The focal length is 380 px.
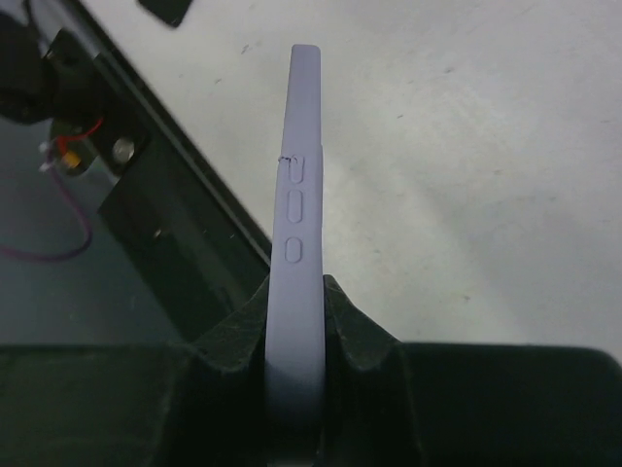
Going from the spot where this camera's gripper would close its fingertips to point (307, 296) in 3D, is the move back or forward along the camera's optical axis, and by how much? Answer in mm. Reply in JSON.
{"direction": "back", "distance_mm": 67}

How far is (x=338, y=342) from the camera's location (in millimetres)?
80

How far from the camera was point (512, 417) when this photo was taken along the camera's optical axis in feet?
0.099

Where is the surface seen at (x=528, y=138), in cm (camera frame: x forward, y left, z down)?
(29.4, -17.0, -7.3)

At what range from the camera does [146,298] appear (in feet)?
1.480

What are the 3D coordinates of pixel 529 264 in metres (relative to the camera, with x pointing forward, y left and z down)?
(0.298, -0.173, 0.025)

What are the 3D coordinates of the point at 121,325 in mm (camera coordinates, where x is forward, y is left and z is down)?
(469, 231, 115)

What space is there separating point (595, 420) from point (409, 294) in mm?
314

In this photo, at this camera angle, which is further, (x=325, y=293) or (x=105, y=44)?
(x=105, y=44)

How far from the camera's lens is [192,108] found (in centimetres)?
41.4

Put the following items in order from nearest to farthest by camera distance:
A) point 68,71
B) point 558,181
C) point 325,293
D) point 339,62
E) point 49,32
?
1. point 325,293
2. point 558,181
3. point 339,62
4. point 68,71
5. point 49,32

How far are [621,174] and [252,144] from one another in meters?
0.309

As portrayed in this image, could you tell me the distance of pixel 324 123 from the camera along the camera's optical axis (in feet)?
1.170

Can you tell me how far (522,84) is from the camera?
11.56 inches

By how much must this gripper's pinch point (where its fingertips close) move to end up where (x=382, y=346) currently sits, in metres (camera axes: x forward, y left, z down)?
(-0.072, -0.018, 0.004)

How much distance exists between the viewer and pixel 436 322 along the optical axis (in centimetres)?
32.7

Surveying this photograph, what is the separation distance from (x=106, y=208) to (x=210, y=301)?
184 mm

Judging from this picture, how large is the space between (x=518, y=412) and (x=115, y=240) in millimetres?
504

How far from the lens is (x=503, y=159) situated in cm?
30.1

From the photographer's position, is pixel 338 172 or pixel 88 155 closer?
pixel 338 172

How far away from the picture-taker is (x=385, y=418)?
0.141 ft

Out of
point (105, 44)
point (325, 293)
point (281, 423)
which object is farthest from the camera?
point (105, 44)

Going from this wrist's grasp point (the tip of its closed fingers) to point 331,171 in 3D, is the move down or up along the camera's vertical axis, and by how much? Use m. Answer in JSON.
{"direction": "up", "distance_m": 0.075}

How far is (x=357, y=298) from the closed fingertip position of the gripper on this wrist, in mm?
214

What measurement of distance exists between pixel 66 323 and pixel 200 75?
37.2 centimetres

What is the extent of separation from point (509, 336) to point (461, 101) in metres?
0.194

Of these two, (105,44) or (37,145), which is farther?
(37,145)
